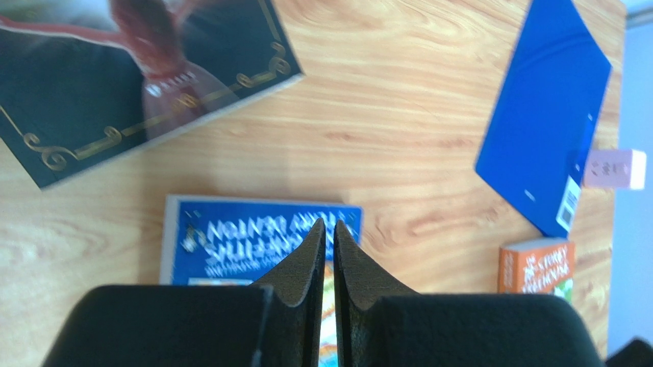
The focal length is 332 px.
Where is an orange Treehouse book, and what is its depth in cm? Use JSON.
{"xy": [536, 268], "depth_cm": 39.6}
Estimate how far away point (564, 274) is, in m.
0.432
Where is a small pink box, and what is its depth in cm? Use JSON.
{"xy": [612, 169], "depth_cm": 49.3}
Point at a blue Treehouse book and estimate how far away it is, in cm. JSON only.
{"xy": [245, 237], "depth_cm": 19.2}
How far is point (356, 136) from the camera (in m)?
0.267
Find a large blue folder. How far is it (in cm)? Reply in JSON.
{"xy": [548, 115], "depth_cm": 43.8}
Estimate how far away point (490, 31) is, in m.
0.361
